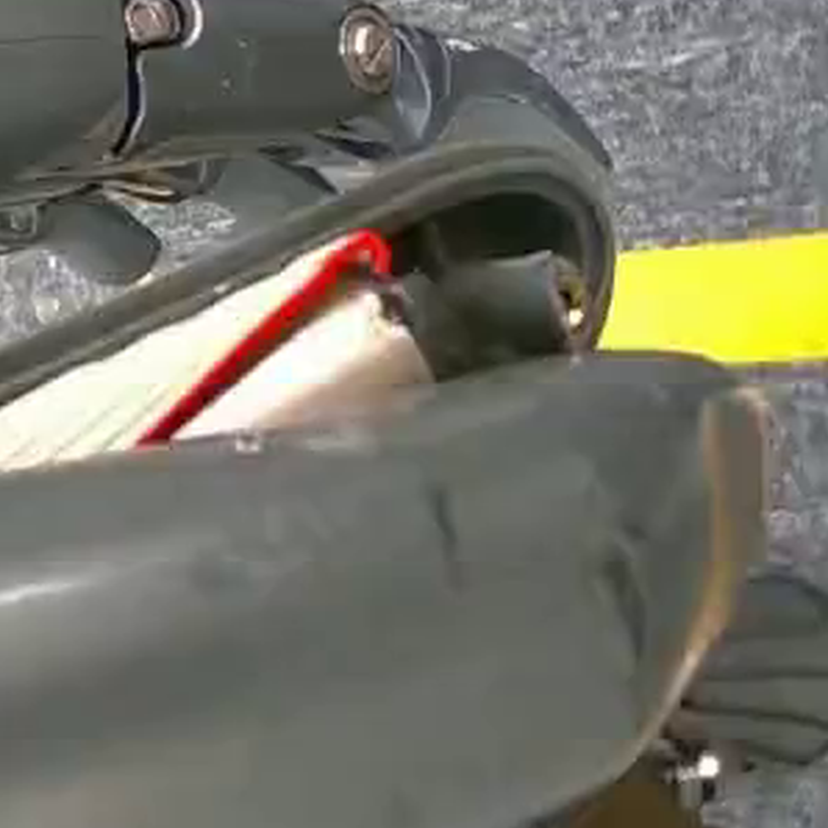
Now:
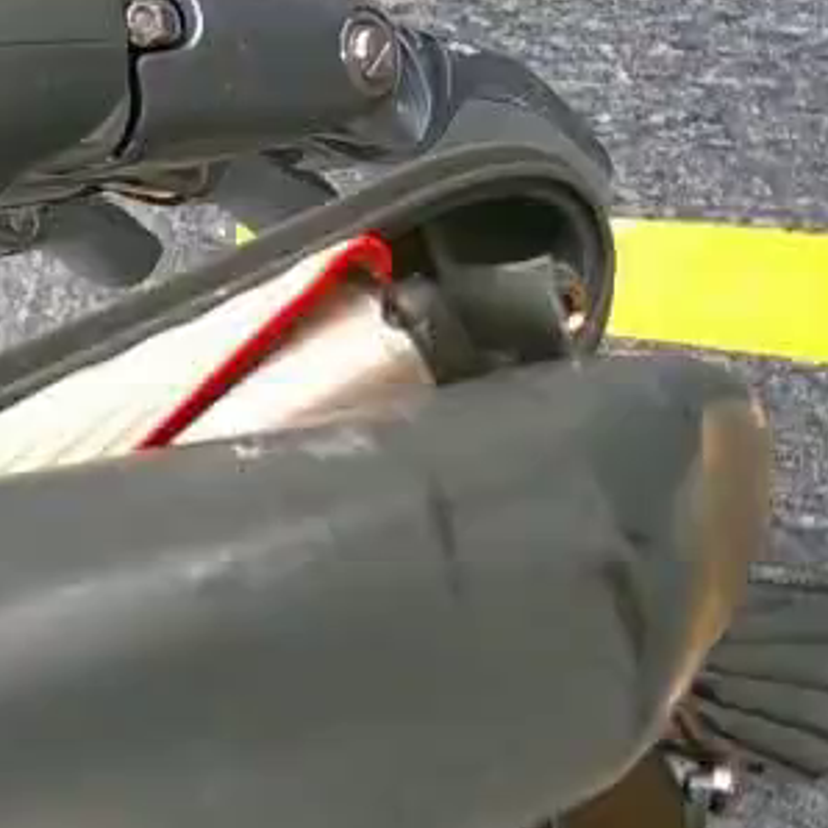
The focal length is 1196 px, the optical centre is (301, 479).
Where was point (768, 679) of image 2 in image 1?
[738, 677]
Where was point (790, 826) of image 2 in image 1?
[791, 818]
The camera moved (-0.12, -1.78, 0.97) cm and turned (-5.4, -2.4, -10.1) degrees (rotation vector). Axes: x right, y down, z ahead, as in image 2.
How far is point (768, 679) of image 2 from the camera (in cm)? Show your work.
In image 1: (738, 677)
Lens distortion: small
Corrected for the turn = (738, 677) rotated by (5.4, 2.4, 10.1) degrees = (757, 643)
Disparity in y = 643 - 679 = -36 px
Pixels from centre = 643 - 479 = 164 px
Depth = (focal length * move down - pixels from centre * move ahead) / disparity = (1196 * (-1.78) - 164 * 0.97) / (-36) = (-2128.88 - 159.08) / (-36) = -2287.96 / (-36) = 63.6 cm
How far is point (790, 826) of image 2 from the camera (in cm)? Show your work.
In image 1: (791, 818)
Lens distortion: small
Corrected for the turn = (791, 818) rotated by (5.4, 2.4, 10.1) degrees = (780, 788)
Disparity in y = 788 - 826 = -38 px
Pixels from centre = 788 - 479 = 309 px
Depth = (focal length * move down - pixels from centre * move ahead) / disparity = (1196 * (-1.78) - 309 * 0.97) / (-38) = (-2128.88 - 299.73) / (-38) = -2428.61 / (-38) = 63.9 cm
